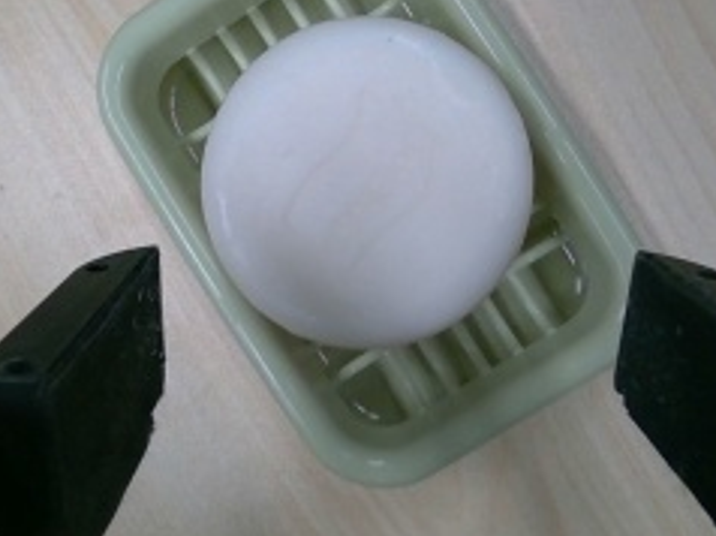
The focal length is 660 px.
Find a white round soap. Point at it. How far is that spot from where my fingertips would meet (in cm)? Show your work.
Where the fingertips would meet: at (378, 287), depth: about 11.2 cm
White round soap: at (368, 179), depth: about 12.4 cm
Ahead = object depth - fingertip depth = 12.4 - 11.2 = 1.2 cm
Right of the fingertips: about -0.1 cm
Down from the fingertips: about -2.0 cm
Straight-line distance = sqrt(ahead^2 + right^2 + down^2) = sqrt(1.2^2 + (-0.1)^2 + (-2.0)^2) = 2.3 cm
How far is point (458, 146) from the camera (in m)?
0.122
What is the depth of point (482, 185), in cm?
12.2
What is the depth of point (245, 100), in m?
0.128
